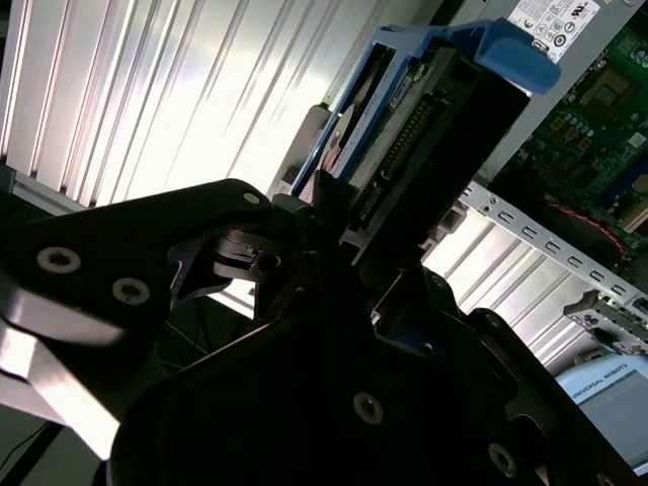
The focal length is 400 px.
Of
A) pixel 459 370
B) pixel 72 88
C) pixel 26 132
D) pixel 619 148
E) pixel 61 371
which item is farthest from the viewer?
pixel 26 132

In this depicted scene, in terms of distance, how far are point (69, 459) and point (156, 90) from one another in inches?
47.86

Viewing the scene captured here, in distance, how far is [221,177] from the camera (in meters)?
0.484

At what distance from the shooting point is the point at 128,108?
45.6cm

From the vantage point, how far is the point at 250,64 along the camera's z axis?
42.1cm

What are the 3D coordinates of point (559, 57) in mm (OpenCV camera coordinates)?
(149, -116, 250)

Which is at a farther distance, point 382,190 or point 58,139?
point 58,139

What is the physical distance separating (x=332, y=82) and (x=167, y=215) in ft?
1.214

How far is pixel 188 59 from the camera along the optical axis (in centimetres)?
42.5

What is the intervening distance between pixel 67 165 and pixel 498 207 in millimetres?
500

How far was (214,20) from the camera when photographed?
1.328 ft

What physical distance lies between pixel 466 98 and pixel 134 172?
47.3 centimetres

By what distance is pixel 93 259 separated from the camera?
0.236 feet

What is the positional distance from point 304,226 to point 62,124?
0.490m

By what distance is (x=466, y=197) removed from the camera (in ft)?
0.928

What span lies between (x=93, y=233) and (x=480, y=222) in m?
0.460

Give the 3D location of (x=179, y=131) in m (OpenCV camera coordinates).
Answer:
(-0.165, -0.127, 0.462)

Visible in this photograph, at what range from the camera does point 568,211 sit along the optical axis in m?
0.286

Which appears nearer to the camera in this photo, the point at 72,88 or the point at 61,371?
the point at 61,371

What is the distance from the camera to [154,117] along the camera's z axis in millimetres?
458

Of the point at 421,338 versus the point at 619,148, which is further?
the point at 619,148

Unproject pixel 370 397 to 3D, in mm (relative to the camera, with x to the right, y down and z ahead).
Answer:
(8, 28, 70)

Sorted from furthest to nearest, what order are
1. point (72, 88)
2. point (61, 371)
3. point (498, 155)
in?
point (72, 88), point (498, 155), point (61, 371)
